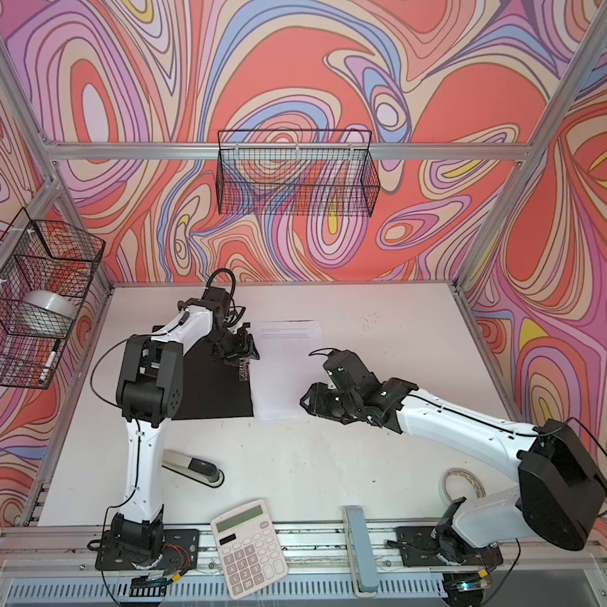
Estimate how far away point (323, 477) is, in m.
0.849
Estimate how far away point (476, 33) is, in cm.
77.0
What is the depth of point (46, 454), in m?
0.921
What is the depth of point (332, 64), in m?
0.819
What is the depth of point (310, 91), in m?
0.864
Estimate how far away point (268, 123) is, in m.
0.901
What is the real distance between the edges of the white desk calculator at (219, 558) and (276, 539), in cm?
11.7
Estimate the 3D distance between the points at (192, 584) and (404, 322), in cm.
86.5
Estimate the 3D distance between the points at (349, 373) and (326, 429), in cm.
32.2
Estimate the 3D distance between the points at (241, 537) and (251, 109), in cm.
94.4
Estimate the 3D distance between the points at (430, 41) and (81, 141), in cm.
82.5
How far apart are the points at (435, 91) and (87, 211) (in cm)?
94.4
